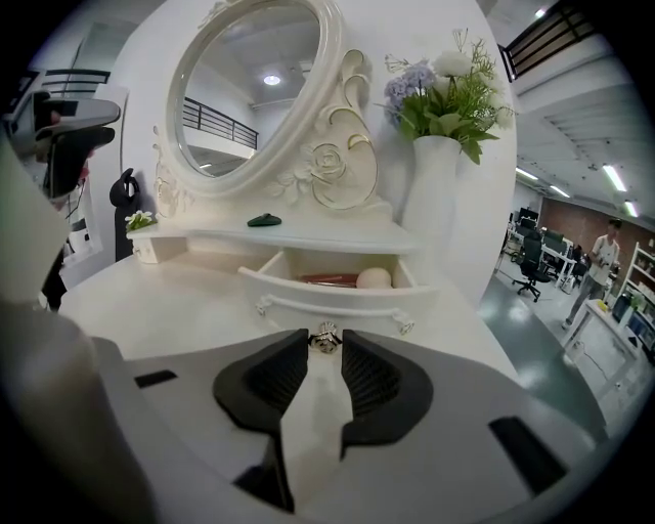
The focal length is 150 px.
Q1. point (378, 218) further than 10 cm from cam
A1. yes

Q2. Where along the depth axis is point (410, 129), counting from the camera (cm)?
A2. Maybe 17.5 cm.

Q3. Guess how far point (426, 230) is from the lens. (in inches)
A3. 8.8 in.

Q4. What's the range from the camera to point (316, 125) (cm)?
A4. Point (316, 125) sits about 21.6 cm away.

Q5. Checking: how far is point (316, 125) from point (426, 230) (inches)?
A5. Roughly 10.1 in in a straight line.

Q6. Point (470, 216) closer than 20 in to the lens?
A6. yes

